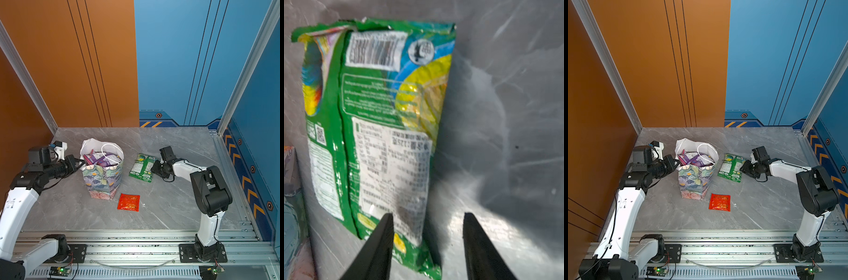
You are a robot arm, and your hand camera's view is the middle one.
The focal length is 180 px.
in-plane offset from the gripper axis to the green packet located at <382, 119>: Left by 2cm, up by 5cm.
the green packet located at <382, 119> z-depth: 9cm.
